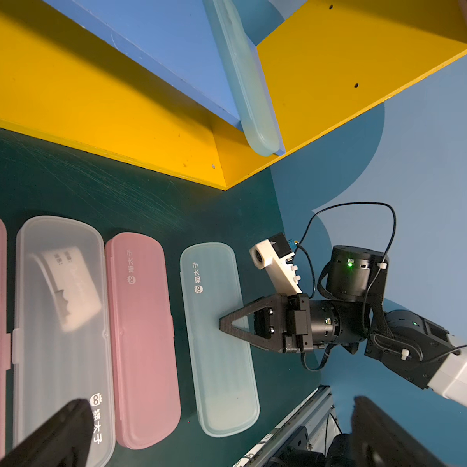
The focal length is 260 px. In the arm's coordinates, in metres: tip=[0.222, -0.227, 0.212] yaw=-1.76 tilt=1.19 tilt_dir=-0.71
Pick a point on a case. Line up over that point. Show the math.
Case: pixel (145, 372)
Spot straight below the gripper: (29, 400)
Offset right in the image ~ 0.104 m
Offset up in the image ~ 0.024 m
Image right, in the arm's axes = (cos(yaw), sin(yaw)) = (cos(-1.76), sin(-1.76)) = (-0.188, -0.982)
Image up, in the arm's axes = (-sin(yaw), cos(yaw)) = (0.982, -0.188)
Move = offset right * image right + offset up * image up = 0.104 * (-0.188, -0.982) + 0.024 * (0.982, -0.188) = (0.004, -0.107) m
New position = tip + move = (0.222, -0.227) + (0.004, -0.107) = (0.226, -0.334) m
Distance to move = sqrt(0.004**2 + (-0.107)**2) = 0.107 m
Lined up already (within 0.02 m)? 0.107 >= 0.02, so no
